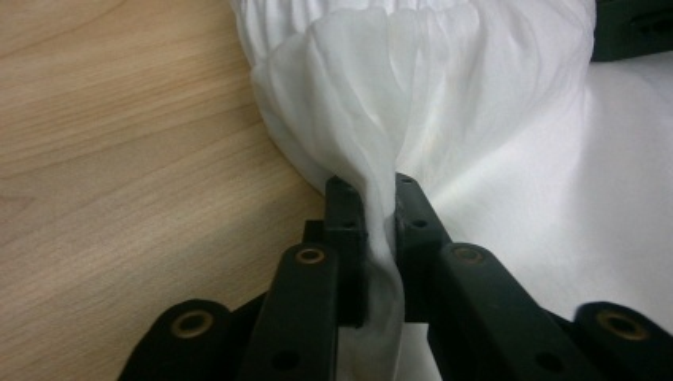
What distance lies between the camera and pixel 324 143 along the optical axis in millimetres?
97

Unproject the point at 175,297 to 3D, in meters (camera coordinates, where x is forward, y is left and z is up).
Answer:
(0.100, 0.047, -0.031)

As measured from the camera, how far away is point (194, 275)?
102 millimetres

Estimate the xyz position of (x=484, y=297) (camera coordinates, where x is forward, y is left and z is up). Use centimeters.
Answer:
(6.1, -2.6, -1.9)

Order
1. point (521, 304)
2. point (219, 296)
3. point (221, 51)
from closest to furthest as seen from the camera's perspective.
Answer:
point (521, 304) < point (219, 296) < point (221, 51)

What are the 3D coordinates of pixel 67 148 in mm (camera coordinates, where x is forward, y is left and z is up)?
(106, 84, 13)

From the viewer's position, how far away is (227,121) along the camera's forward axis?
119mm

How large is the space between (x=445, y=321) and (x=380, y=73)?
7.4cm

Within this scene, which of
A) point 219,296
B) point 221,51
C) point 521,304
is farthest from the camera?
point 221,51

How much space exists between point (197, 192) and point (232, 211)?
13 mm

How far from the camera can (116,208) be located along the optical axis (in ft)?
0.341

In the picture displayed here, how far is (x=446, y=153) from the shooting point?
12.5 cm

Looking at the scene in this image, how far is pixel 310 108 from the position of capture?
0.099 meters

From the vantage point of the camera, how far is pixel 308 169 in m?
0.099

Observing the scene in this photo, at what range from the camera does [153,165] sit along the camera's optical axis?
110 mm

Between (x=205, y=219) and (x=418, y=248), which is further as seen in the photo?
(x=205, y=219)

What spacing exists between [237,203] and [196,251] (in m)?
0.019

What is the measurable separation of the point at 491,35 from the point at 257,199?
0.380 ft

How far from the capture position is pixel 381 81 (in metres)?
0.106

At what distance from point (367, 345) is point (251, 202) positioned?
0.184 ft

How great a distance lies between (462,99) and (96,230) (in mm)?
132

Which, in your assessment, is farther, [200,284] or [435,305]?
[200,284]

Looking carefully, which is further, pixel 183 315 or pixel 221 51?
pixel 221 51
